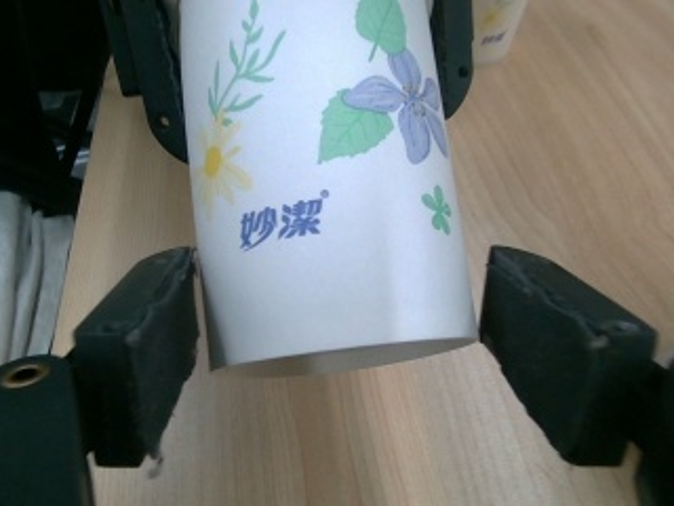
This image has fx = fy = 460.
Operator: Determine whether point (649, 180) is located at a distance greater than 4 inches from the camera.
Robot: Yes
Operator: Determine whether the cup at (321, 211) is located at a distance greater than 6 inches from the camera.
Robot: No
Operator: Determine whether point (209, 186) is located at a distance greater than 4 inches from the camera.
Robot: No
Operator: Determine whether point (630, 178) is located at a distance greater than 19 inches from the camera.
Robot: No
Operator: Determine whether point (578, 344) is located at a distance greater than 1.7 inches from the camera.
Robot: Yes
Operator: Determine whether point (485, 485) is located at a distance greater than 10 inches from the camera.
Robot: No
